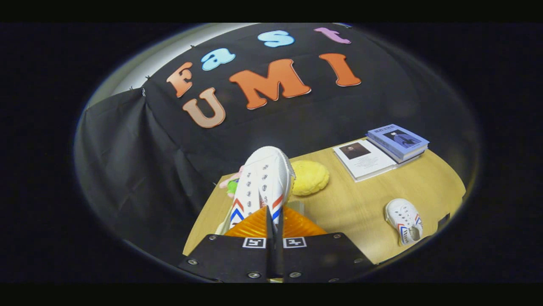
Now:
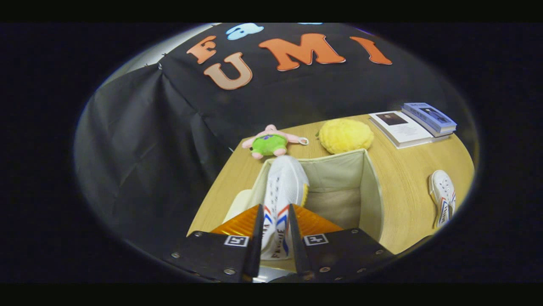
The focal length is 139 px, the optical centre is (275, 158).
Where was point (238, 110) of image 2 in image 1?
[216, 147]
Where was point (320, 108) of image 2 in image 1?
[290, 142]
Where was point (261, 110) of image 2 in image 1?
[237, 148]
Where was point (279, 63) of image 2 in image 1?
[248, 100]
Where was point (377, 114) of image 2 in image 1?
[341, 147]
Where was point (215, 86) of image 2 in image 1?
[193, 122]
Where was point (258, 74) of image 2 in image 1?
[230, 112]
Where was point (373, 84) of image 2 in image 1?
[340, 112]
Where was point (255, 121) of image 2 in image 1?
[233, 158]
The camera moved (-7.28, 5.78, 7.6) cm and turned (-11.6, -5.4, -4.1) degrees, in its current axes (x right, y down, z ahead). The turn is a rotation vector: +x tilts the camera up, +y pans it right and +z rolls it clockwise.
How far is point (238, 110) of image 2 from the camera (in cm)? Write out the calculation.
Match in image 1: (216, 147)
Lens distortion: too large to triangulate
Depth ≈ 84.7 cm
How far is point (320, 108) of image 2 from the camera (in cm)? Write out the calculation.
Match in image 1: (290, 142)
Lens distortion: too large to triangulate
Depth ≈ 71.1 cm
